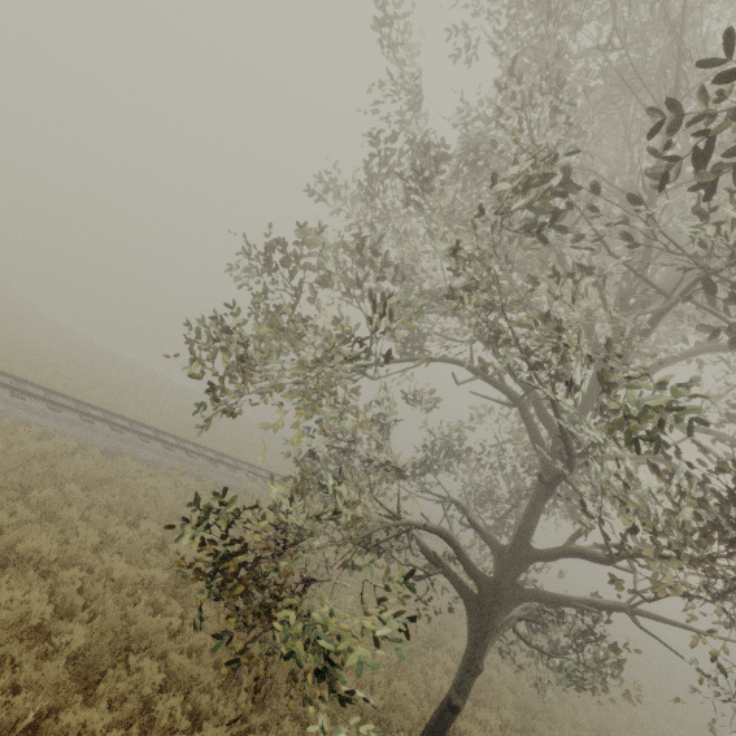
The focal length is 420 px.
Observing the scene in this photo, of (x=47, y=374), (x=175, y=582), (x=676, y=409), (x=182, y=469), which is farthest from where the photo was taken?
(x=47, y=374)

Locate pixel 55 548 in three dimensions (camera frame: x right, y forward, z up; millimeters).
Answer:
(-5781, 8002, -3343)

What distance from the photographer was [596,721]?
45.6 ft

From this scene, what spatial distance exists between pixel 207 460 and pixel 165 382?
25666 millimetres

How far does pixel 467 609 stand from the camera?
842 centimetres

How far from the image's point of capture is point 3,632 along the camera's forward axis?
229 inches

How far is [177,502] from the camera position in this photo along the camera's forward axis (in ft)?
45.5

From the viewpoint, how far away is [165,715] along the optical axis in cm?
598

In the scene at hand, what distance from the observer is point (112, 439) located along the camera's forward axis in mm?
15798

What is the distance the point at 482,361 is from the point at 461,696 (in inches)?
246

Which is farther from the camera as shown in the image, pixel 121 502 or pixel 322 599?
pixel 121 502

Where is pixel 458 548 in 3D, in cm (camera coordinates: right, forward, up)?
(183, 820, -358)

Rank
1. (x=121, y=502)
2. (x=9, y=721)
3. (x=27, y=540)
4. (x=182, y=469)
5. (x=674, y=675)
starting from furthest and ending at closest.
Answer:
(x=674, y=675)
(x=182, y=469)
(x=121, y=502)
(x=27, y=540)
(x=9, y=721)

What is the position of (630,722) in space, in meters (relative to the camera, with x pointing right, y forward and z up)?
(10.55, 16.28, -14.20)

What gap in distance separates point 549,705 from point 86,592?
1421cm

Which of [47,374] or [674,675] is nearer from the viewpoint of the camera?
[47,374]

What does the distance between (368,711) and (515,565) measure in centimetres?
425

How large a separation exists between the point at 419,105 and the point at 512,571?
368 inches

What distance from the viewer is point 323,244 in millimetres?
8103

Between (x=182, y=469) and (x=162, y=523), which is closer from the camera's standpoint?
(x=162, y=523)

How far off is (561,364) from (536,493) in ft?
14.2

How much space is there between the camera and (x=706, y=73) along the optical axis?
6.11 meters
